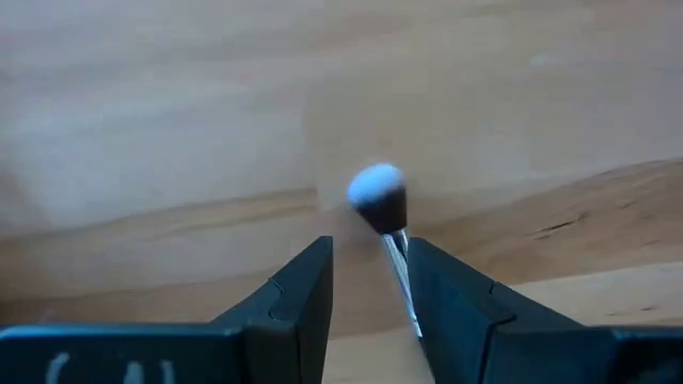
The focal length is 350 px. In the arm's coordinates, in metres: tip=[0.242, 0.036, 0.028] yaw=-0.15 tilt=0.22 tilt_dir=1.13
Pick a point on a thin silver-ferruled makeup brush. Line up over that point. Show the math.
Thin silver-ferruled makeup brush: at (376, 193)
Where the gripper would land: (364, 231)
Offset right in the image ≈ 0.004 m
Offset up in the image ≈ 0.016 m
Image right, in the arm's axes = (cos(yaw), sin(yaw)) = (cos(-0.15), sin(-0.15)) = (0.989, -0.149)
Image up, in the arm's axes = (-sin(yaw), cos(yaw)) = (0.149, 0.989)
Move = offset right × image right + offset up × image up = 0.004 × (0.989, -0.149) + 0.016 × (0.149, 0.989) = (0.006, 0.015) m
Target = tip + move = (0.242, 0.036) + (0.006, 0.015) = (0.248, 0.051) m
Distance to move = √(0.006² + 0.015²) = 0.016 m
Lined up before moving (within 0.02 m)? 0.016 < 0.02, so yes
